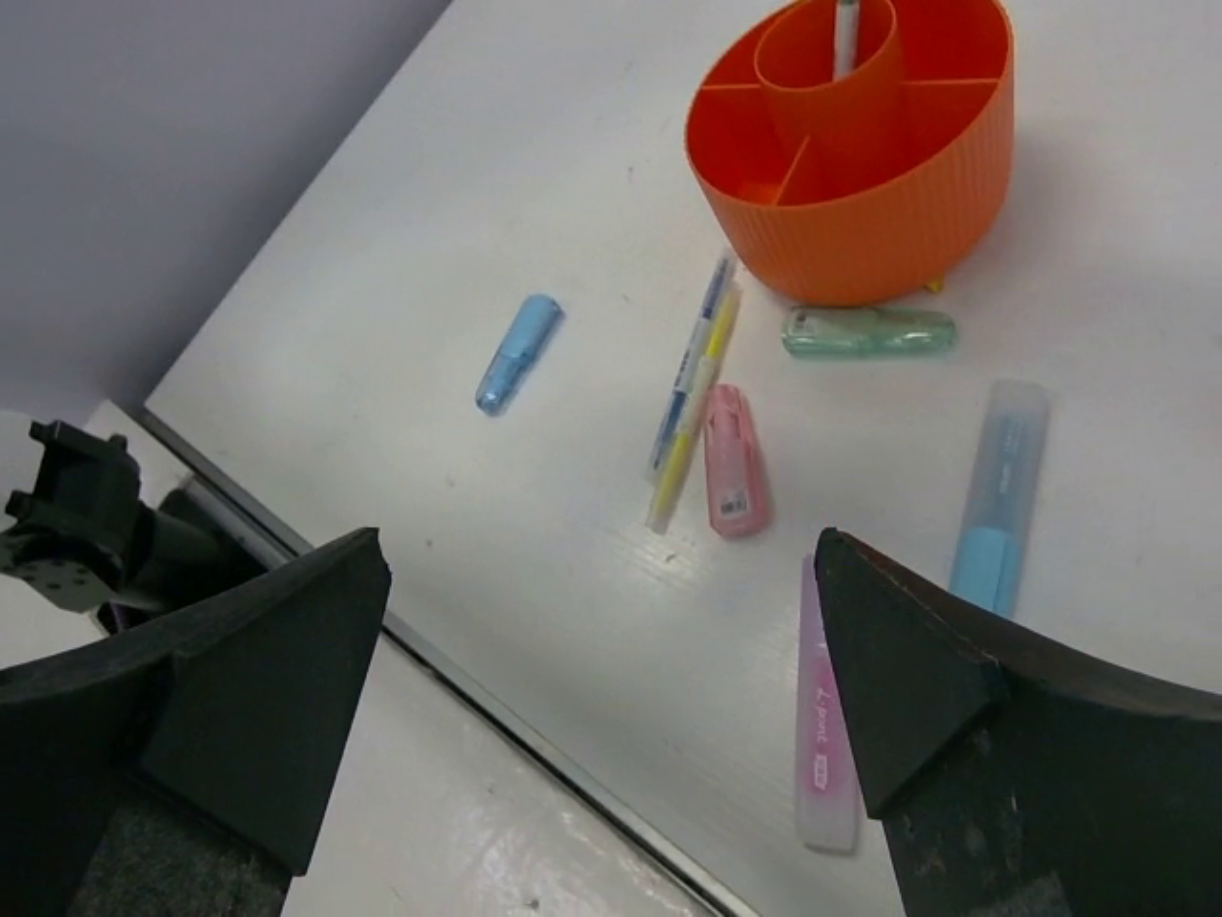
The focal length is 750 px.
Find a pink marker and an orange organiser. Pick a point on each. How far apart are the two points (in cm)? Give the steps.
Pink marker: pixel (739, 507), depth ≈ 36.2 cm
Orange organiser: pixel (825, 153), depth ≈ 33.8 cm
Gap in the image plane ≈ 16.6 cm
Depth gap = 36.2 − 33.8 = 2.4 cm
Total distance = √(gap in the image plane² + depth gap²) = √(16.6² + 2.4²) = 16.8 cm
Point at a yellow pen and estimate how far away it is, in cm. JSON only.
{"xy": [673, 478], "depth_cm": 39.6}
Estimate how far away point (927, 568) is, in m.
0.324
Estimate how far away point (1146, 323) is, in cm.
32.9
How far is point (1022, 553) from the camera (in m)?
0.309
